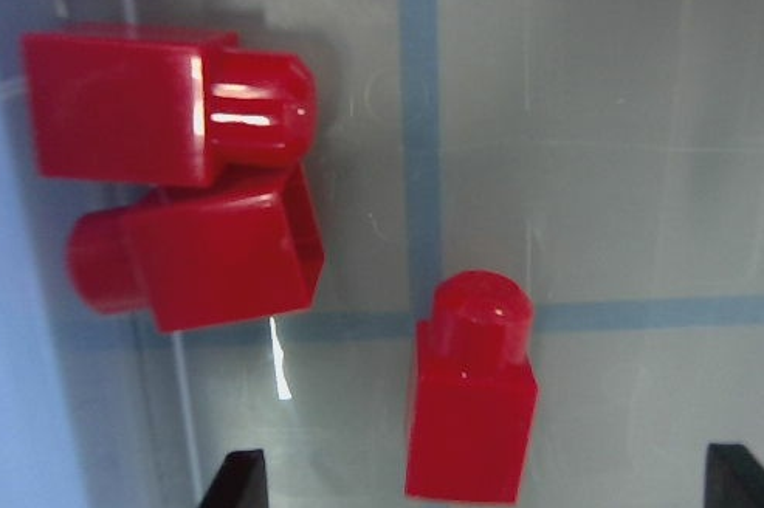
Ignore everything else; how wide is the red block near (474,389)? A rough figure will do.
3 cm.

